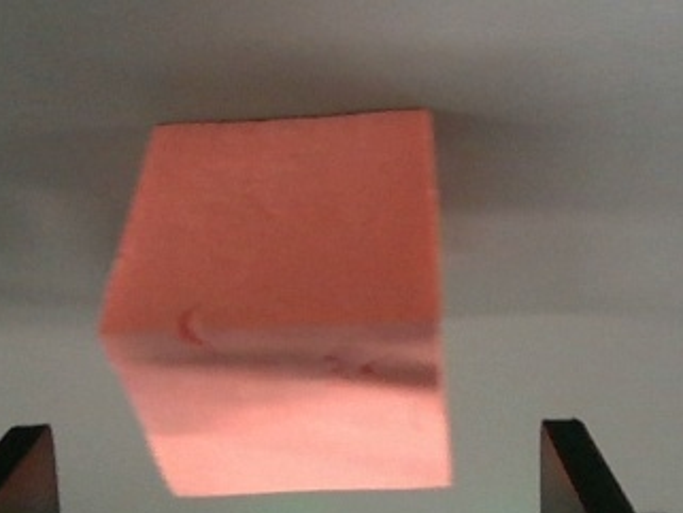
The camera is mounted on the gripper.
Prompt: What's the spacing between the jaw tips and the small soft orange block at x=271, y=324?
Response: approx. 3 cm

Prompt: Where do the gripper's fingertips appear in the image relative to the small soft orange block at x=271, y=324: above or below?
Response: below

